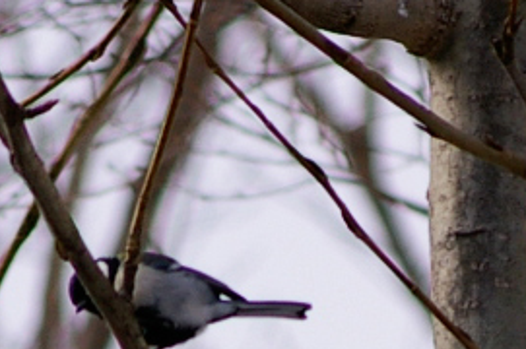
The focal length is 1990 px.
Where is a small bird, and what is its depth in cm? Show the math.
Position in the image: (177, 299)
Edge pixels: (70, 285), (303, 317)
Size in pixels = √((303 − 70)² + (317 − 285)²) = 235 px
Physical size ≈ 13.3 cm
Depth = focal length × physical size / size in pixels = 1990 × 13.3 / 235 = 112.6 cm
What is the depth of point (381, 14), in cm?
71.6
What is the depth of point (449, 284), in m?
0.708
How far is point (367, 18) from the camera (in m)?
0.713
